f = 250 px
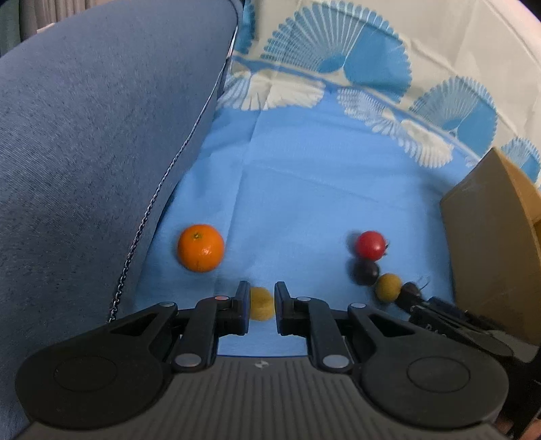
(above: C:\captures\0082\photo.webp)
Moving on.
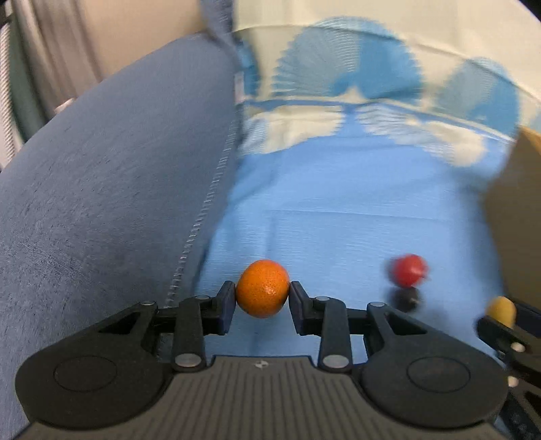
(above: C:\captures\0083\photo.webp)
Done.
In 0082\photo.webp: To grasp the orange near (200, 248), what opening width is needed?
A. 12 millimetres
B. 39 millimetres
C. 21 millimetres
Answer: B
